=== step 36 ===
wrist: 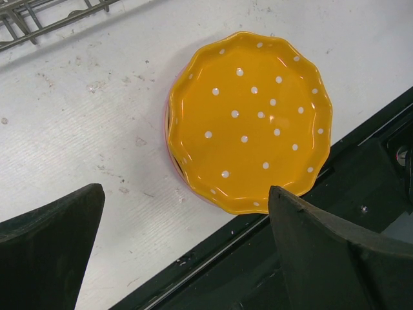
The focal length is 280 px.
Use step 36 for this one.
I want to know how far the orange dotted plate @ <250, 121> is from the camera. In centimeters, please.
31.7 centimeters
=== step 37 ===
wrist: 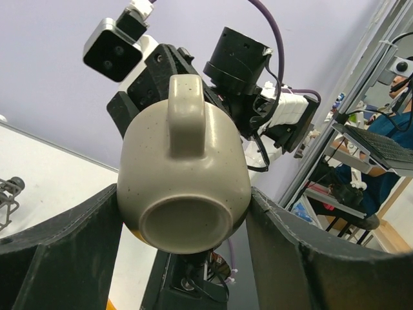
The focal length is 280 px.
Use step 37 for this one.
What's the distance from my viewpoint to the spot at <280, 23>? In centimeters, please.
76.7 centimeters
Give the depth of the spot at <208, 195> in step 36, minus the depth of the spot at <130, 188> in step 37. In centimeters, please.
17.7 centimeters
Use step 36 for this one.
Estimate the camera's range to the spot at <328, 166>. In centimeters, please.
41.4 centimeters
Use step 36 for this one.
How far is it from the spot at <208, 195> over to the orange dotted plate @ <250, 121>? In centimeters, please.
9.6 centimeters
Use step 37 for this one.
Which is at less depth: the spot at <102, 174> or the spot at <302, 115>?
the spot at <302, 115>
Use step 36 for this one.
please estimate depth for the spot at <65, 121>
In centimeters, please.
30.2 centimeters
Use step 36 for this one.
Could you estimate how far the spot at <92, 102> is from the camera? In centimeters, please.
31.0 centimeters
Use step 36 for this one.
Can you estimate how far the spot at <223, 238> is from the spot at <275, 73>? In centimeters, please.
21.3 centimeters
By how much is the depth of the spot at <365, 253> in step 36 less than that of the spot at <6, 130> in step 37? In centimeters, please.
69.9 centimeters
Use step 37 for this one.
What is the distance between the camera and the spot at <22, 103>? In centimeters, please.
82.7 centimeters
